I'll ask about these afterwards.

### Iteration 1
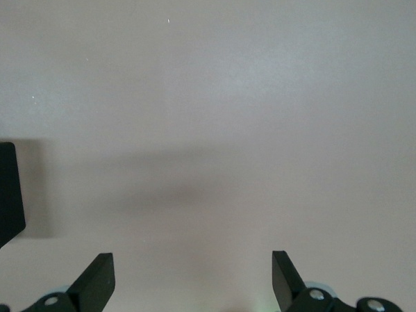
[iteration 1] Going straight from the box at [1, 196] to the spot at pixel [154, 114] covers 37 cm.

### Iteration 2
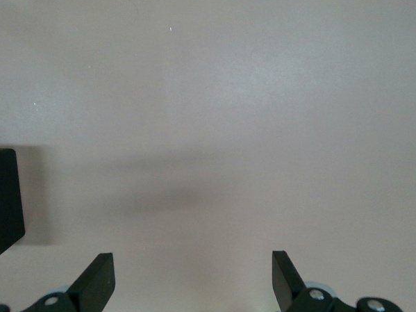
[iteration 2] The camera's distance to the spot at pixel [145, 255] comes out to 67 cm.
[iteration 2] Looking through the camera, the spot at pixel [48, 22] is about 58 cm away.
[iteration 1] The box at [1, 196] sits 58 cm from the camera.
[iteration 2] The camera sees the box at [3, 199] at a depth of 58 cm.
